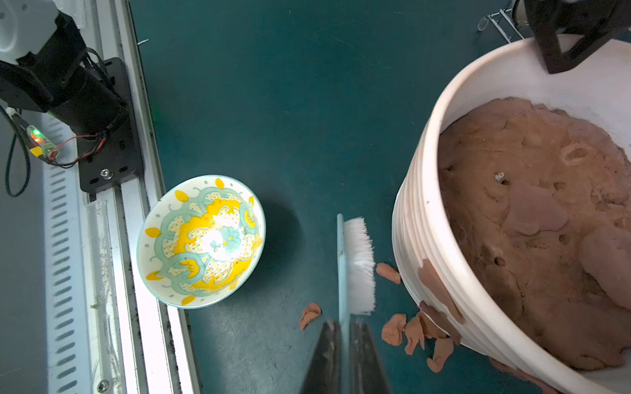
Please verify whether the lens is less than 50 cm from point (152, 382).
yes
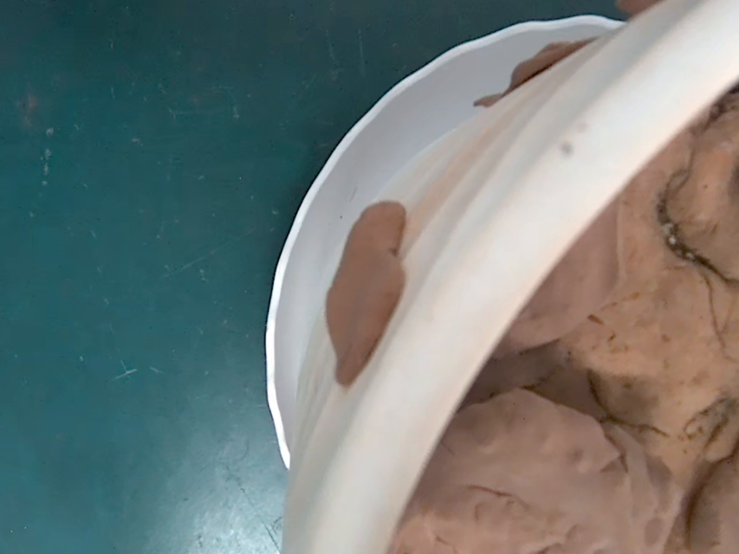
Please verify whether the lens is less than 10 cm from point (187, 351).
no
